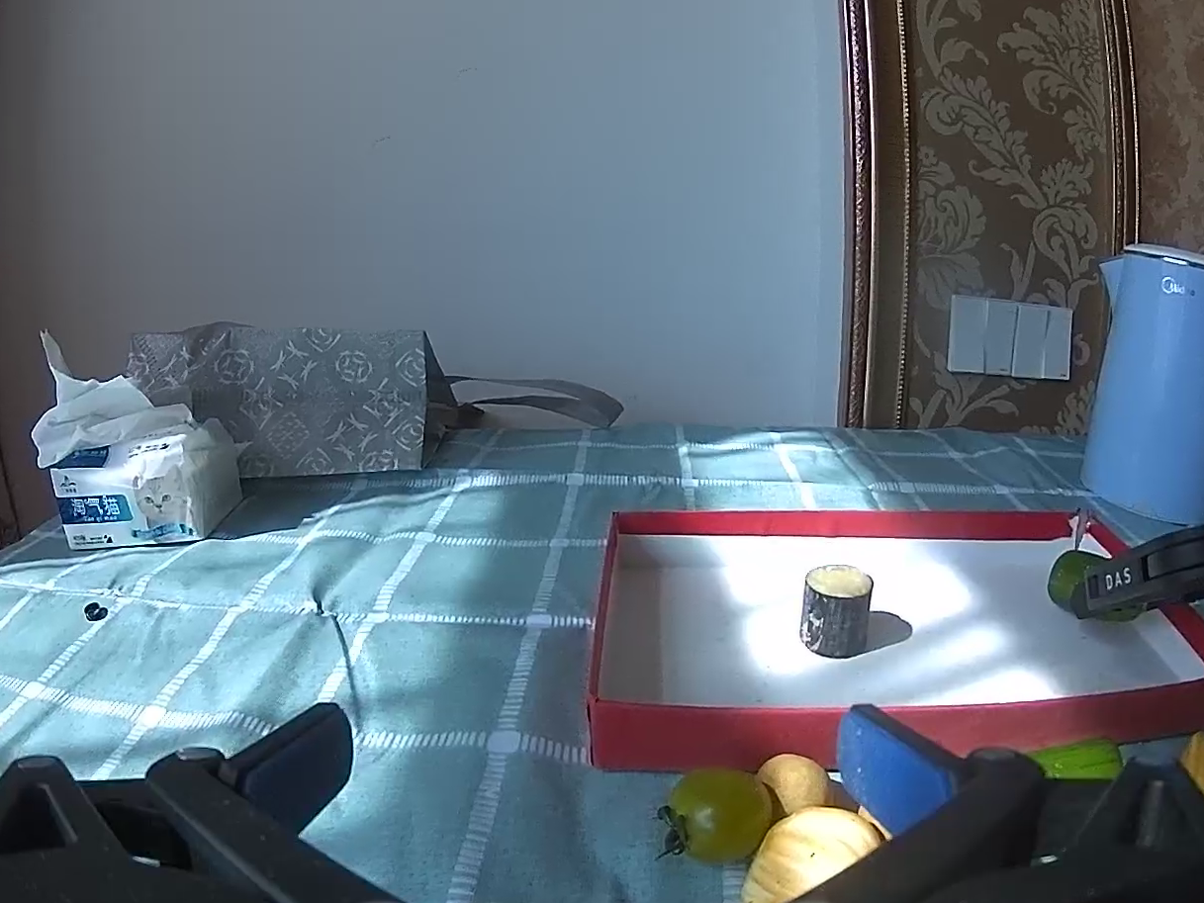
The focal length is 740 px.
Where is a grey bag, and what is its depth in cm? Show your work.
Pixel: (314, 400)
Opposite edges: (370, 471), (377, 333)
Size in pixels = sqrt((377 - 370)^2 + (471 - 333)^2) = 138 px
Real size: about 11.1 cm
Depth = focal length * real size / size in pixels = 740 * 11.1 / 138 = 59.5 cm
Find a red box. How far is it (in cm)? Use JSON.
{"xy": [978, 595], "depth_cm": 38.2}
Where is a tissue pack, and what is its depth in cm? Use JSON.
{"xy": [160, 489], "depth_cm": 45.8}
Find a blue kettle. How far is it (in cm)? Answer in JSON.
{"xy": [1160, 439], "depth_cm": 48.1}
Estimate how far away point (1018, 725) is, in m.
0.248
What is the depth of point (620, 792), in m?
0.263
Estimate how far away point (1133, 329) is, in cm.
48.9
